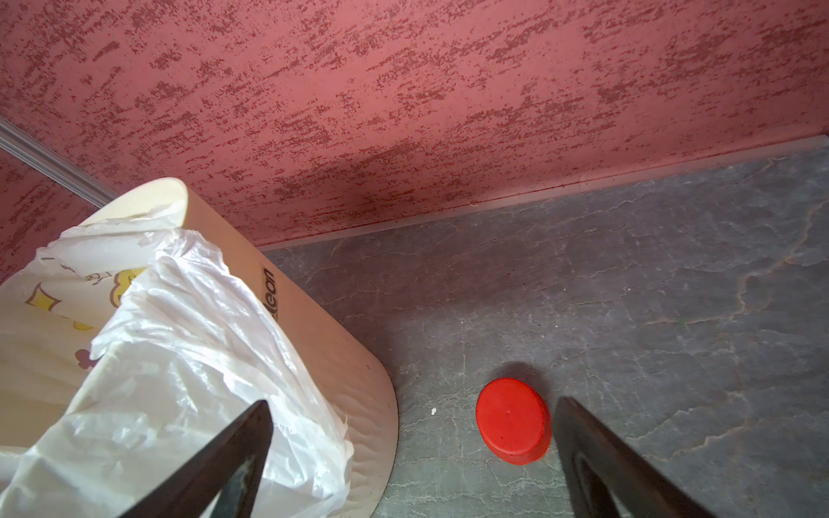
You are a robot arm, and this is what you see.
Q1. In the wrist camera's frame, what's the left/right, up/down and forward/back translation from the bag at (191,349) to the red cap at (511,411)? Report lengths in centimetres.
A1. right by 18.3, down by 10.7, forward by 16.7

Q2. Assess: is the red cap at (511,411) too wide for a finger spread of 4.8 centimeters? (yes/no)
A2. Yes

